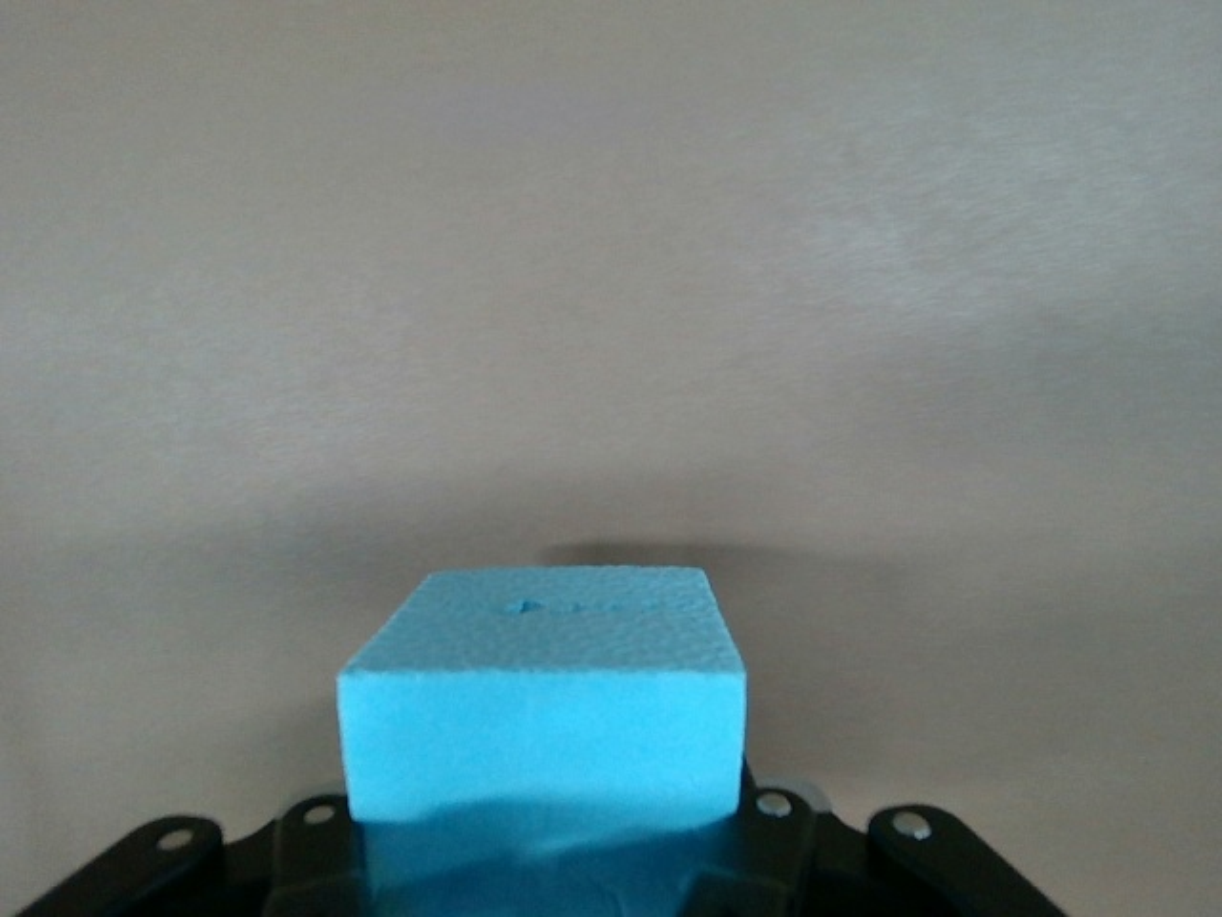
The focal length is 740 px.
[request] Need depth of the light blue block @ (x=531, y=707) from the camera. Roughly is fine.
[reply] 4 in
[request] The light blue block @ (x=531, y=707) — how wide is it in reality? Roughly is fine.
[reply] 2 in
